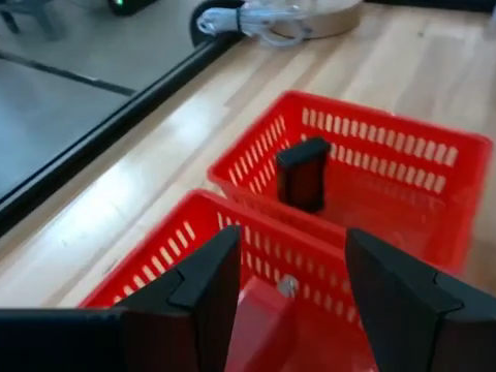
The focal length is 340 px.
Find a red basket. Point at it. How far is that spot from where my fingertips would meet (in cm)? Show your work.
Where the fingertips would meet: pixel (293, 247), depth ≈ 11.0 cm
Red basket: pixel (406, 165), depth ≈ 25.6 cm
Ahead = object depth - fingertip depth = 25.6 - 11.0 = 14.6 cm
Right of the fingertips ≈ 10.1 cm
Down from the fingertips ≈ -3.7 cm
Total distance = √(ahead² + right² + down²) = √(14.6² + 10.1² + (-3.7)²) = 18.1 cm
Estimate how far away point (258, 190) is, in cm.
27.7
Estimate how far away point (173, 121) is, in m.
0.386
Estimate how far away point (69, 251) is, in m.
0.274
